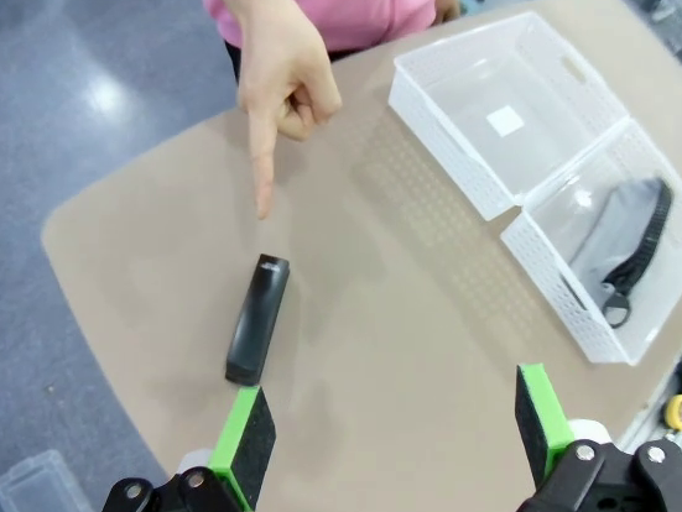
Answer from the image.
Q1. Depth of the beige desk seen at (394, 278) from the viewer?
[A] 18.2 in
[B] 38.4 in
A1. A

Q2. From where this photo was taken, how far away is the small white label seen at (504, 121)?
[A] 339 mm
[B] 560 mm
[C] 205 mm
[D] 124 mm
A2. B

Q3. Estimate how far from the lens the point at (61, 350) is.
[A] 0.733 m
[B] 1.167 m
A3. B

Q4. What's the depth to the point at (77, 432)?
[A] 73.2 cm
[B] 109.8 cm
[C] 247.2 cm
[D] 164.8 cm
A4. B

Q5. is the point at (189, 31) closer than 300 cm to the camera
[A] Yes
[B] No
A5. A

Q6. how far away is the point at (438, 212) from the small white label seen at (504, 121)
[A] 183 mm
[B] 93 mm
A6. A

